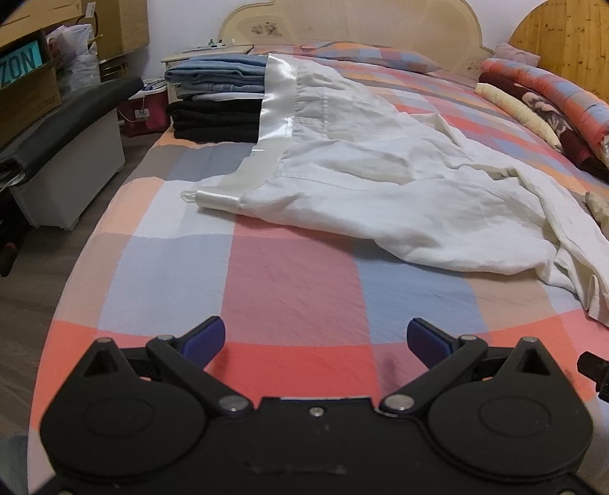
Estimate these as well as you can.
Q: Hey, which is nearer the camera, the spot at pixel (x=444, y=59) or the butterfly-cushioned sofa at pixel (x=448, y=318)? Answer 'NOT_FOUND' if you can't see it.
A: NOT_FOUND
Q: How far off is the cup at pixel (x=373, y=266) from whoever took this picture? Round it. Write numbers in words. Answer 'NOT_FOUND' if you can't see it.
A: NOT_FOUND
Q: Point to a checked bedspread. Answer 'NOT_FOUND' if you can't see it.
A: (x=297, y=274)
